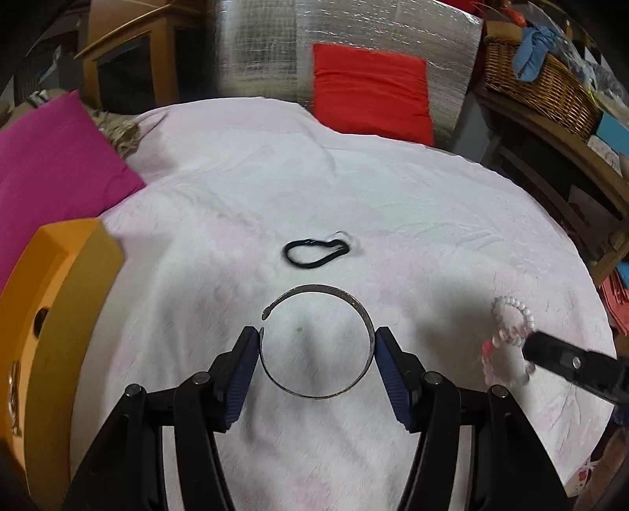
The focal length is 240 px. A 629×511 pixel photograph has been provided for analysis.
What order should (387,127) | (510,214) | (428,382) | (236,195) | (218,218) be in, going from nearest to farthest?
(428,382), (218,218), (236,195), (510,214), (387,127)

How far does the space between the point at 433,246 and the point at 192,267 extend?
25.9 cm

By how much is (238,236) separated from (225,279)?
0.188 ft

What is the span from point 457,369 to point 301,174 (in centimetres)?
32.4

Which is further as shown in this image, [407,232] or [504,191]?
[504,191]

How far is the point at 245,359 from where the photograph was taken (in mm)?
100

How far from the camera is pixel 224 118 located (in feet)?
1.372

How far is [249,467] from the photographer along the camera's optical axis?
0.372 ft

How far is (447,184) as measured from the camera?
0.375m

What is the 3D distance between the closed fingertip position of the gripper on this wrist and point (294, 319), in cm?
6.4

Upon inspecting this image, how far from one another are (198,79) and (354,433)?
1.054 m

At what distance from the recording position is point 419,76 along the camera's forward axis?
58.3 cm

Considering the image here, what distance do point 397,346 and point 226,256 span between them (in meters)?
0.185

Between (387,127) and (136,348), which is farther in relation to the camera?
(387,127)

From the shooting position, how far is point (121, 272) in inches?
8.08

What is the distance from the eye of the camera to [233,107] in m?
0.438

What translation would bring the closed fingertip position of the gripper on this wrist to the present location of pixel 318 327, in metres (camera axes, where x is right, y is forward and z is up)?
(0.005, 0.059, -0.013)

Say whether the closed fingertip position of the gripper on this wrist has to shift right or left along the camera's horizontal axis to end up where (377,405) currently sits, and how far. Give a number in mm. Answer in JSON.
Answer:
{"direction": "right", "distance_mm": 46}

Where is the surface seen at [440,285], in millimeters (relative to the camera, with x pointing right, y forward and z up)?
(128, 218, -18)

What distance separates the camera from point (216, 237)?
0.798 ft

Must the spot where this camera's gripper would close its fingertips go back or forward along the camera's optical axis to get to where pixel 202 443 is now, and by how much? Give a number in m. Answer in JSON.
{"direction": "back", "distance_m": 0.084}

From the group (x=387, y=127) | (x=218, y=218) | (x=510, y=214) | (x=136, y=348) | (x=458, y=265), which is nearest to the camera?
(x=136, y=348)

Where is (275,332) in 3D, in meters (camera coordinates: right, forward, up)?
(-0.029, 0.184, -0.050)

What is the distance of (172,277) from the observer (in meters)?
0.207

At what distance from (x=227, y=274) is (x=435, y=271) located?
0.209 metres

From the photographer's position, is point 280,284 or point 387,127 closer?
point 280,284

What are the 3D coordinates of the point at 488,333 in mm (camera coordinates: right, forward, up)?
(171, 182, -64)
